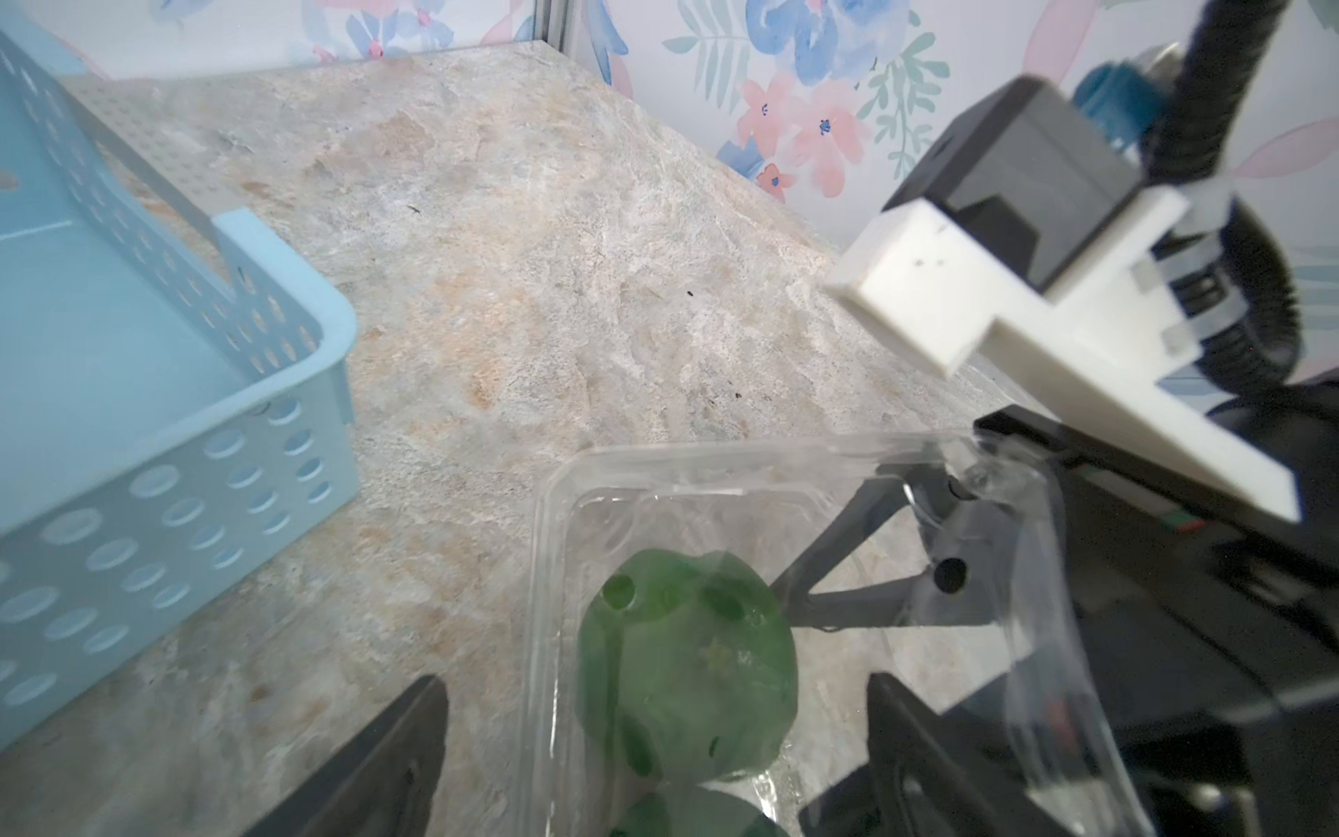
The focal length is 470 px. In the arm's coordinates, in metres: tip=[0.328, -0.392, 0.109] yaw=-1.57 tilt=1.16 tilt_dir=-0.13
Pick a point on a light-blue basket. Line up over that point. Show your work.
Light-blue basket: pixel (169, 513)
Spot straight below the gripper: (581, 751)
Error right in the picture ~ -0.123 m
Error up in the picture ~ 0.040 m
Picture right, in the arm's axes = (cos(yaw), sin(yaw)) = (cos(-1.57), sin(-1.57)) = (0.001, -1.000)
Picture up, in the arm's axes = (-sin(yaw), cos(yaw)) = (1.000, 0.001)
Move = error right * picture right + error up * picture up = -0.123 * (0.001, -1.000) + 0.040 * (1.000, 0.001) = (0.040, 0.123) m
Goal = tip + move = (0.328, -0.392) + (0.040, 0.123) = (0.368, -0.269) m
Distance to move = sqrt(0.040**2 + 0.123**2) = 0.129 m
Already lined up (within 0.02 m)? 0.129 >= 0.02, so no
